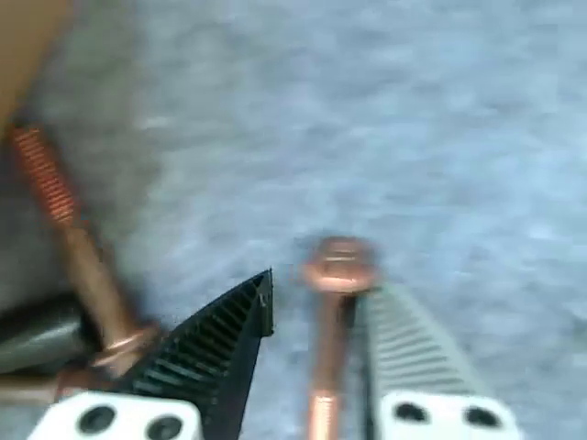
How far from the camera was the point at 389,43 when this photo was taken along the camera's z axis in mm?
92

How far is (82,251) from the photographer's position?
0.343 ft

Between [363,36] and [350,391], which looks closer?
[363,36]

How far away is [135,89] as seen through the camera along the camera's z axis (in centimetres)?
9.7

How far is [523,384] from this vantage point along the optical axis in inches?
4.87

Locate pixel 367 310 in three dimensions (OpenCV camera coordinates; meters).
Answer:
(0.019, 0.023, 0.099)

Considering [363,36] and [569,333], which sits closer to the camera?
[363,36]

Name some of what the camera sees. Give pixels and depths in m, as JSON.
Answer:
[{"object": "blurred loose sleeve", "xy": [36, 334], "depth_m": 0.107}, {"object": "loose bolt", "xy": [68, 229], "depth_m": 0.103}]

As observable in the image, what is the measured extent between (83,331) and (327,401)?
0.069 metres

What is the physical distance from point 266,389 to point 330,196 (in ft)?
0.208

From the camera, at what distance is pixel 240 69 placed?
0.310ft

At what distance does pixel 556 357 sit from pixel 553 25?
0.296ft

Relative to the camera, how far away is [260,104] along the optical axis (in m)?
0.097

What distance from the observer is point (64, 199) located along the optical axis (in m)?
0.101

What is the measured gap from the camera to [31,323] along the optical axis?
106mm

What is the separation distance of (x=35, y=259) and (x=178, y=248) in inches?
1.52

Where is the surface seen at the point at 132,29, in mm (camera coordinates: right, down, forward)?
(-34, -41, 92)
